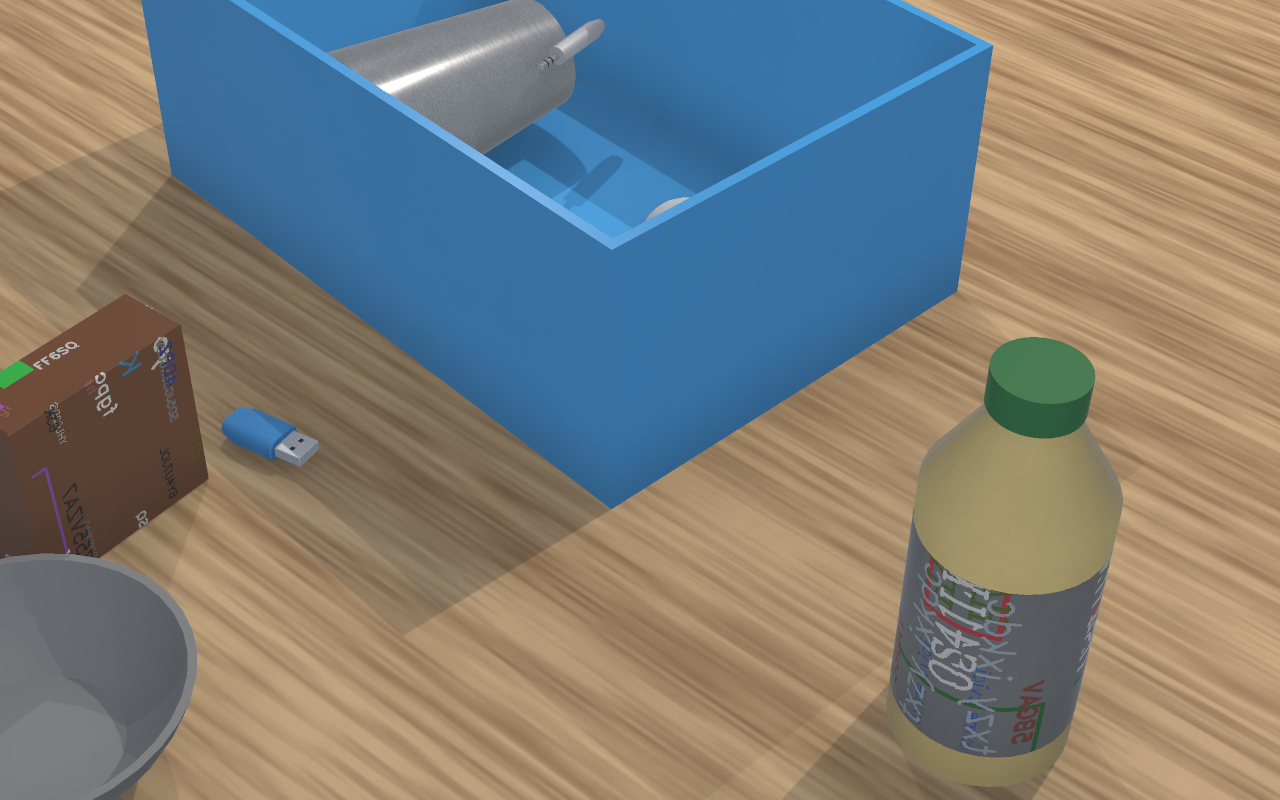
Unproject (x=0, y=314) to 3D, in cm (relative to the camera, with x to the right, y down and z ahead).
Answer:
(-26.7, -3.6, 81.5)

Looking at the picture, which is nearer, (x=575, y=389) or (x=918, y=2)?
(x=575, y=389)

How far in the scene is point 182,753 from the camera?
0.640m

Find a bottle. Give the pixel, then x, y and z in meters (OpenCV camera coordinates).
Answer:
[1004, 573], at (0.107, 0.051, 0.570)

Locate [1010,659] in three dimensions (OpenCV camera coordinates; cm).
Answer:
(11.3, 7.9, 59.3)

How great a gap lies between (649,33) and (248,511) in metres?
0.316

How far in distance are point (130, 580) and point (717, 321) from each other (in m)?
0.227

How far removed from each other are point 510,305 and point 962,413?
18.8 centimetres

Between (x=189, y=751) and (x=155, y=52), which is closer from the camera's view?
(x=189, y=751)

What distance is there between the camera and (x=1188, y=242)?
0.863 meters

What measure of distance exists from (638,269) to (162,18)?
285mm

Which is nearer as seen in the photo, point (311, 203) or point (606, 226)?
point (311, 203)

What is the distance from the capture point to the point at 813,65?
0.831 meters

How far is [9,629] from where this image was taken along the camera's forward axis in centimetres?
65.9

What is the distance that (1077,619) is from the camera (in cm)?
59.0

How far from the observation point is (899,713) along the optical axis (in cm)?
63.9

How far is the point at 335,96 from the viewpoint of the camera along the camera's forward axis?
746mm

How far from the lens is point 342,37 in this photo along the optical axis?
0.920 m

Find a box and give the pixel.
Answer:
(97, 433)
